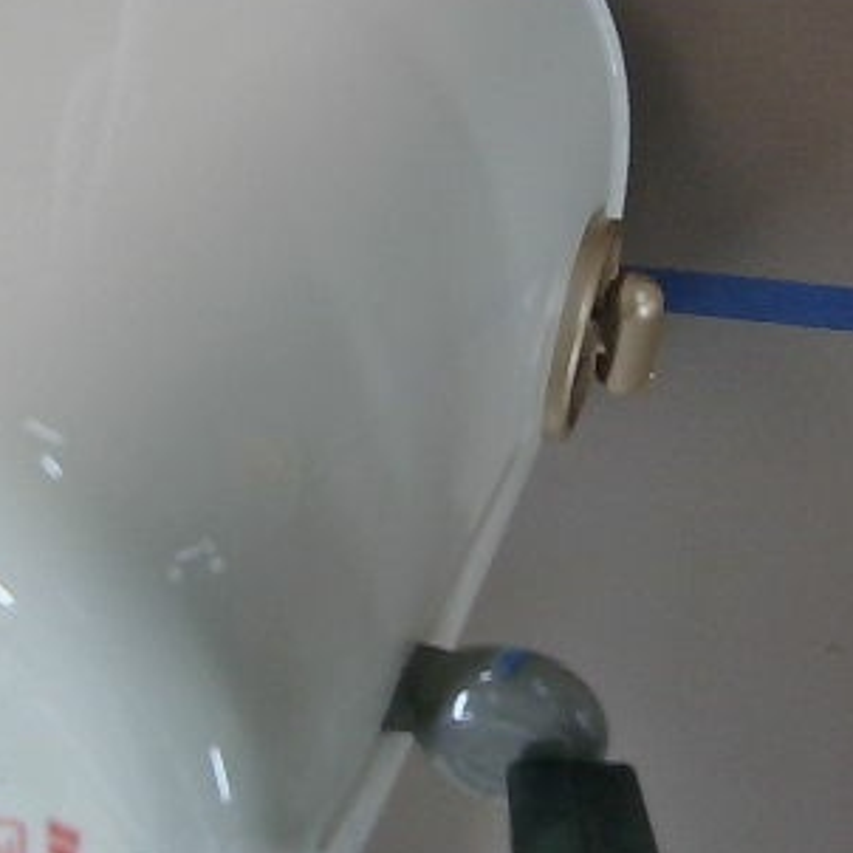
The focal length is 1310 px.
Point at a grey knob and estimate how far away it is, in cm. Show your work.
Pixel: (487, 716)
Edge pixels: (493, 795), (498, 648)
Size in the image = sqrt((498 - 493)**2 + (795 - 648)**2) = 147 px
Physical size ~ 1.8 cm
Distance from the camera = focal length * physical size / size in the image = 1310 * 1.8 / 147 = 16.0 cm
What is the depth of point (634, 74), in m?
0.240
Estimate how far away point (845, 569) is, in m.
0.292
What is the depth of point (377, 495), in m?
0.148
